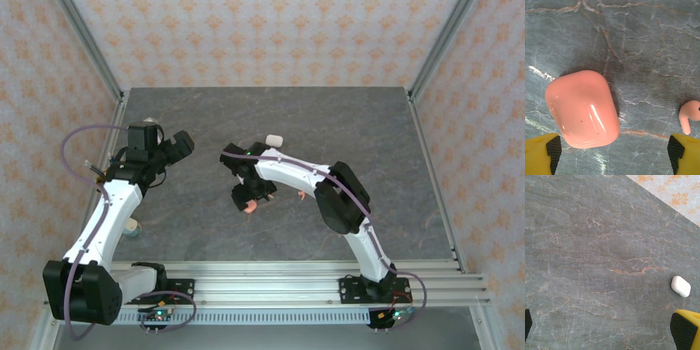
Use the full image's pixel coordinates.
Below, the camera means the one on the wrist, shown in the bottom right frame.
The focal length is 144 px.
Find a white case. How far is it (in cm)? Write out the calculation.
Position in the image: (681, 286)
Endpoints: (672, 279), (689, 293)
Span in the image = √((689 − 672)² + (293 − 279)²) = 22 px
Real span ≈ 6.0 cm
Distance from the camera = focal length × real span / span in the image = 144 × 6.0 / 22 = 39.3 cm
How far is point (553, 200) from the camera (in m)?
0.320
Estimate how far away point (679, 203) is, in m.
0.478
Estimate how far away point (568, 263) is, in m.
0.295
